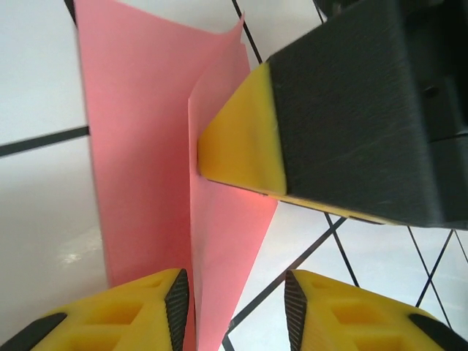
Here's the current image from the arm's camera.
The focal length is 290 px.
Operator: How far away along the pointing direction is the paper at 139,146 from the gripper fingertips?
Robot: Roughly 0.045m
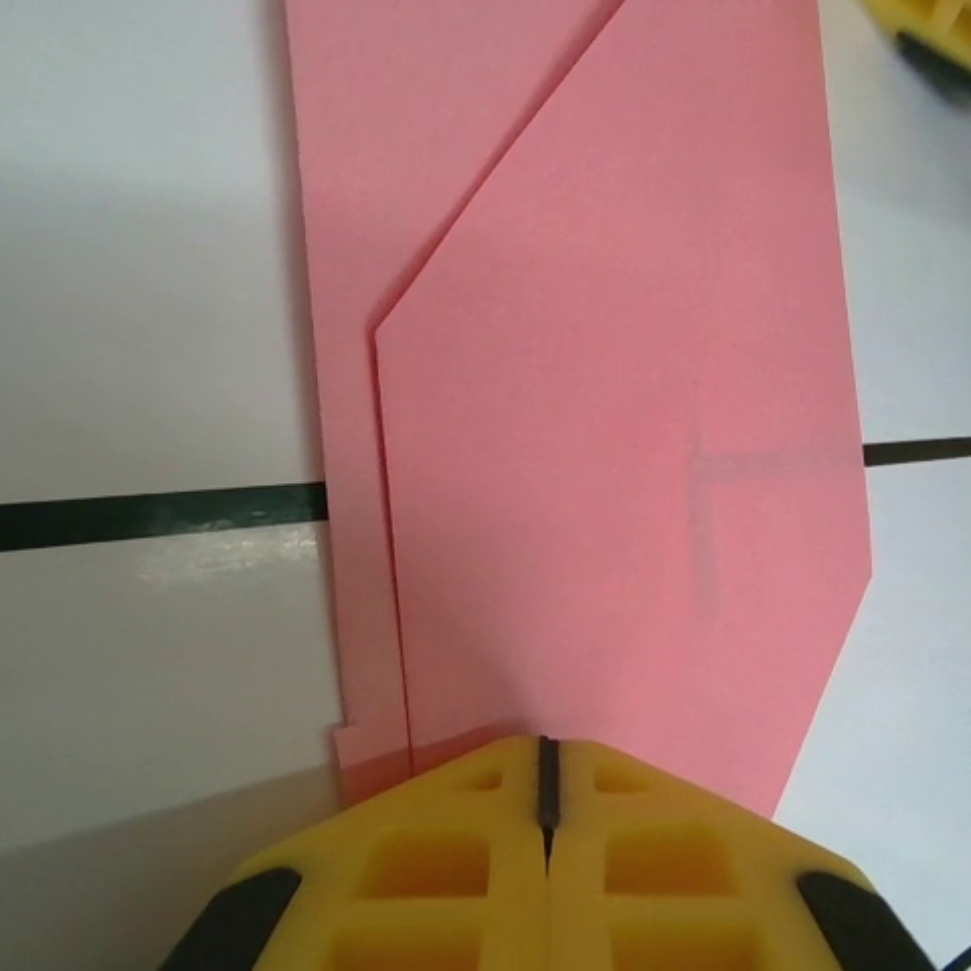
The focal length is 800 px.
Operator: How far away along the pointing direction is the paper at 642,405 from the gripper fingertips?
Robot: Roughly 0.033m
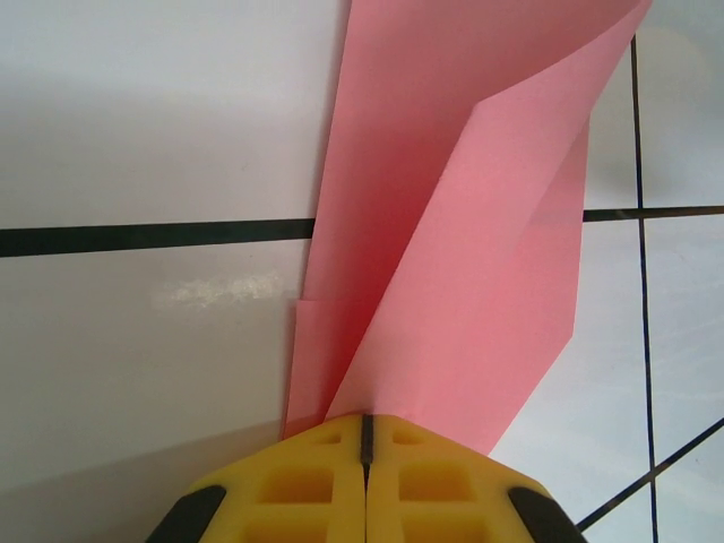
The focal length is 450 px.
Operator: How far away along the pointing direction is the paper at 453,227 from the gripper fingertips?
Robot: Roughly 0.024m
